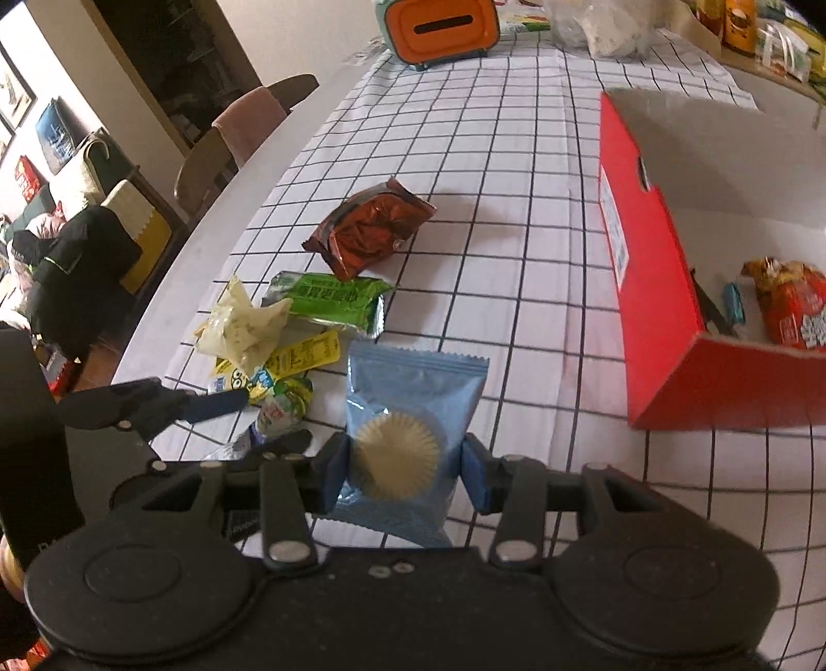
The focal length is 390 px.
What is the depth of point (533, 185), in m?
0.316
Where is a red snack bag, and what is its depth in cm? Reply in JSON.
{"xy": [377, 220], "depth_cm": 28.2}
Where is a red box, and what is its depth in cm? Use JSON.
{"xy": [710, 185], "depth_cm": 22.7}
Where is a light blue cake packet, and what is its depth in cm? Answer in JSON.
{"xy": [437, 387], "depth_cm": 13.7}
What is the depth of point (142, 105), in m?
1.375
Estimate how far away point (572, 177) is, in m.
0.310
